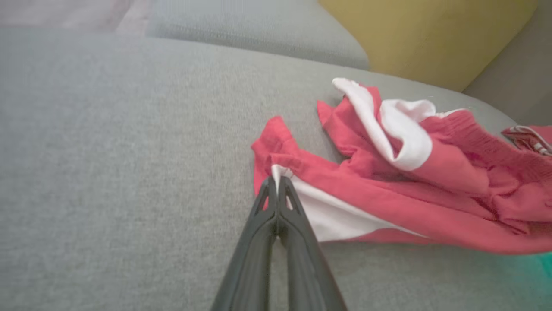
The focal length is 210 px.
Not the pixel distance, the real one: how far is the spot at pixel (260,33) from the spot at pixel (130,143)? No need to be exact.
The Euclidean distance from the spot at pixel (260,33) to the spot at pixel (130,143) measures 41 centimeters.
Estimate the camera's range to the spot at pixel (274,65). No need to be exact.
Along the camera's viewing axis, the spot at pixel (274,65) is 28 centimeters out.
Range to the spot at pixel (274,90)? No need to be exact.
In this image, the depth of the spot at pixel (274,90) is roughly 23 centimeters.
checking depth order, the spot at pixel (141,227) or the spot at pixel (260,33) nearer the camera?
Looking at the spot at pixel (141,227) and the spot at pixel (260,33), the camera sits closer to the spot at pixel (141,227).
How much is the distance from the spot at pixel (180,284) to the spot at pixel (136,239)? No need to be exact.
Measured in 3D, the distance from the spot at pixel (180,284) to the spot at pixel (136,239) is 3 centimeters.
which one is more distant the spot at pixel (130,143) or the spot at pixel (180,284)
In this photo, of the spot at pixel (130,143) and the spot at pixel (180,284), the more distant one is the spot at pixel (130,143).
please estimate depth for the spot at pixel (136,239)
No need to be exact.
The distance from the camera to the spot at pixel (136,239) comes out to 11 centimeters.
